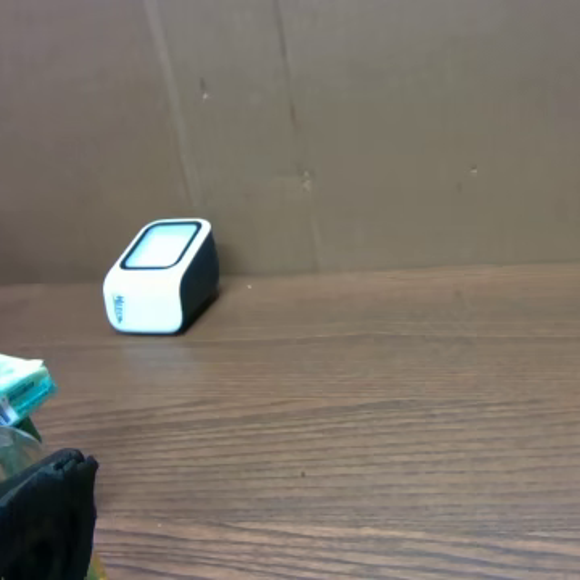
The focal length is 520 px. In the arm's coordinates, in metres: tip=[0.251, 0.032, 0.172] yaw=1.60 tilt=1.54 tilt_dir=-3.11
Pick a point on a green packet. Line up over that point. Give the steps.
Green packet: pixel (7, 385)
Where the gripper would land: below the picture
Gap right in the picture ≈ -0.206 m
Gap up in the picture ≈ 0.158 m
Picture right, in the arm's axes = (cos(yaw), sin(yaw)) = (cos(1.60), sin(1.60)) = (-0.029, 1.000)
Picture up, in the arm's axes = (-sin(yaw), cos(yaw)) = (-1.000, -0.029)
Move = gap right · picture right + gap up · picture up = -0.206 · (-0.029, 1.000) + 0.158 · (-1.000, -0.029) = (-0.152, -0.211) m
Goal = tip + move = (0.251, 0.032) + (-0.152, -0.211) = (0.099, -0.179) m
Distance to move = √((-0.152)² + (-0.211)²) = 0.260 m
Lined up to begin with (within 0.02 m)? 0.260 ≥ 0.02, so no
